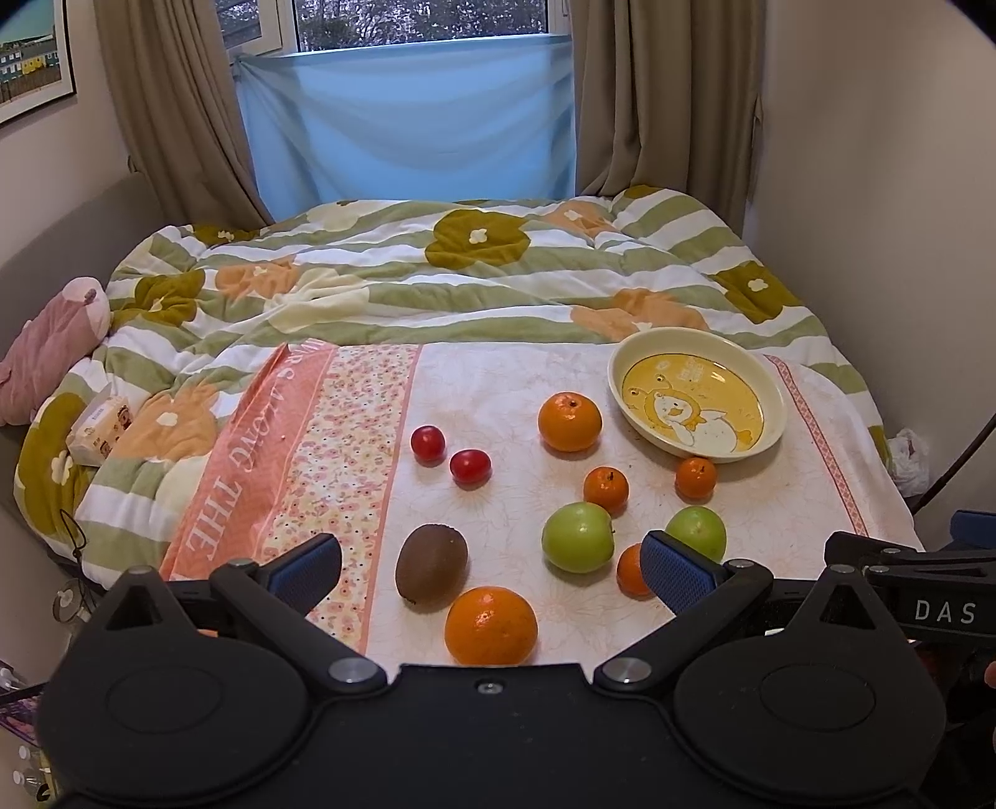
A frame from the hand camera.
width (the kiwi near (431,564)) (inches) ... 2
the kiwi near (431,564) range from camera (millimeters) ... 321
